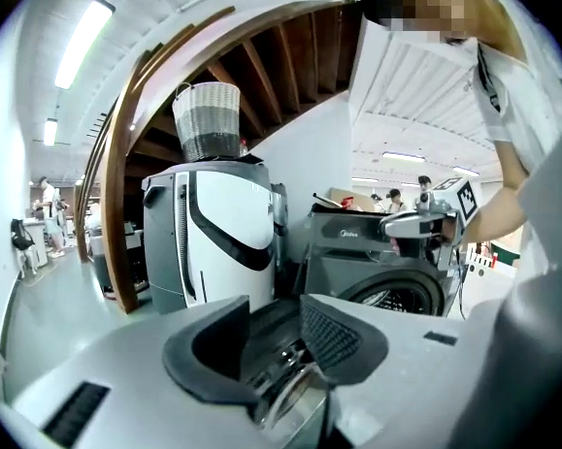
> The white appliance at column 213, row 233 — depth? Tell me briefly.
Roughly 0.554 m from the viewpoint.
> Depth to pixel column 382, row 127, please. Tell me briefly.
Roughly 2.206 m.
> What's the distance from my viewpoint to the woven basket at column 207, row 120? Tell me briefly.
Somewhere near 0.601 m.
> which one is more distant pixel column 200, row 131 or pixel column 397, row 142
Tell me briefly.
That would be pixel column 397, row 142.
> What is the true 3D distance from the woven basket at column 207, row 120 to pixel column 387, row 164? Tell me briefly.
I get 4.673 m.
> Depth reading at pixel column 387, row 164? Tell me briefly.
3.537 m, roughly.
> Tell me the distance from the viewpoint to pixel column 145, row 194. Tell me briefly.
Estimated at 0.531 m.
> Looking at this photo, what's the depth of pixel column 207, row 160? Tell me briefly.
Close to 0.636 m.
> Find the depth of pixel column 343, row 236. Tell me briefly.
Depth: 0.391 m.
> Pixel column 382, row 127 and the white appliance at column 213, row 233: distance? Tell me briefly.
They're about 3.367 m apart.
